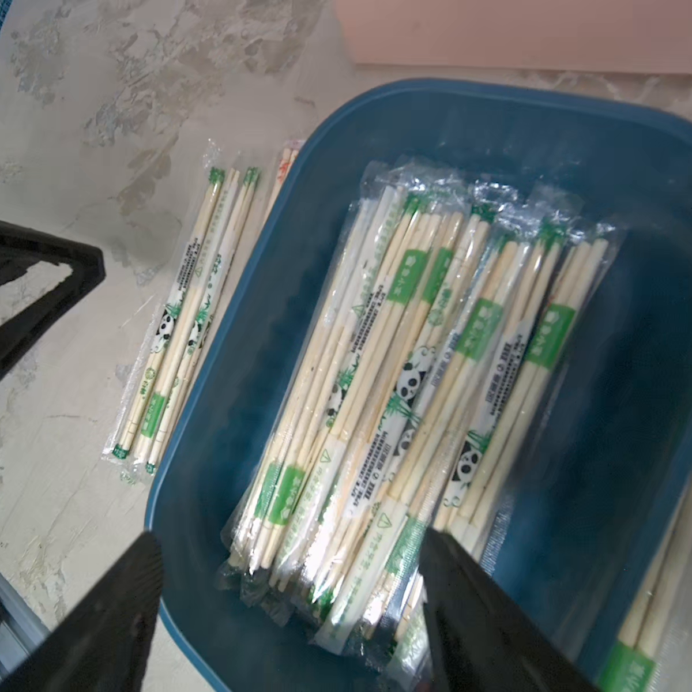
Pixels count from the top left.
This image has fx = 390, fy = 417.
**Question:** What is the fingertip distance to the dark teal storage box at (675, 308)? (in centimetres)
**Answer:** 16.3

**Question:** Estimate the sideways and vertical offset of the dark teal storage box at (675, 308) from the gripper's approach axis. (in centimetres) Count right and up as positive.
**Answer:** (14.2, 3.4)

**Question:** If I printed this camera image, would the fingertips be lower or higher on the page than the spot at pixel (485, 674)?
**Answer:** higher

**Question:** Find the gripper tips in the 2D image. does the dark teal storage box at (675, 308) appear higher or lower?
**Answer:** higher

